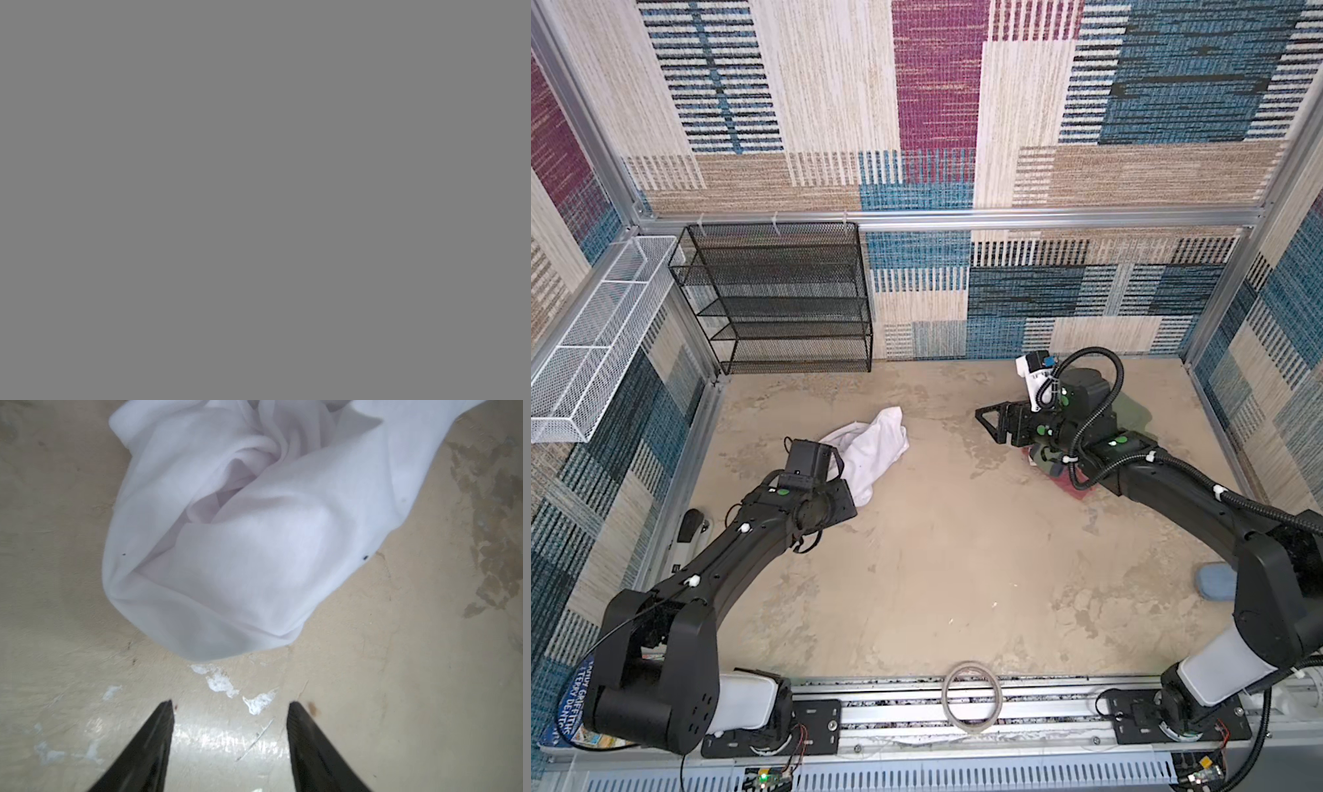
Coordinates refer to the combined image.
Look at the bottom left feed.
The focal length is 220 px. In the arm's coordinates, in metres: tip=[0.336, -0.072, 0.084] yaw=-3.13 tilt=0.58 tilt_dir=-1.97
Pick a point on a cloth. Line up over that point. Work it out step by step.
Cloth: at (251, 536)
Going straight down, the gripper lands at: (203, 669)
Offset right in the picture ~ 0.009 m
Offset up in the picture ~ 0.072 m
Picture right, in the arm's axes = (cos(yaw), sin(yaw)) = (cos(-3.13), sin(-3.13)) = (-1.000, -0.012)
Picture up, in the arm's axes = (-sin(yaw), cos(yaw)) = (0.012, -1.000)
Move = offset right * picture right + offset up * picture up = 0.009 * (-1.000, -0.012) + 0.072 * (0.012, -1.000) = (-0.008, -0.072) m
New position = tip + move = (0.336, -0.072) + (-0.008, -0.072) = (0.328, -0.144) m
Distance to move = sqrt((-0.008)**2 + (-0.072)**2) = 0.072 m
Lined up before the move (within 0.02 m)? 0.072 >= 0.02, so no
